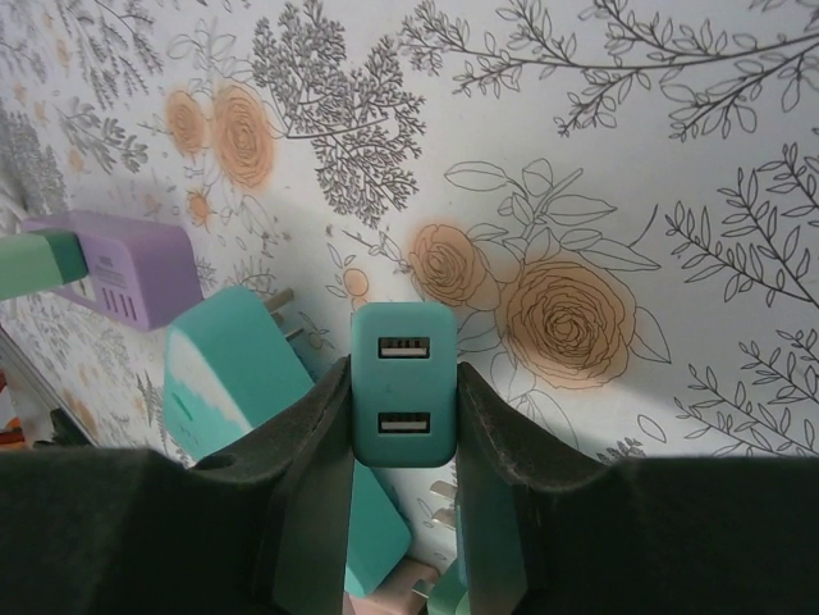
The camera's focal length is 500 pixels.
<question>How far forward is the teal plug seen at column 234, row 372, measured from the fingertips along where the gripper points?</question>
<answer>1.6 centimeters.</answer>
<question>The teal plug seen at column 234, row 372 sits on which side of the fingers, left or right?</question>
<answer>Left.</answer>
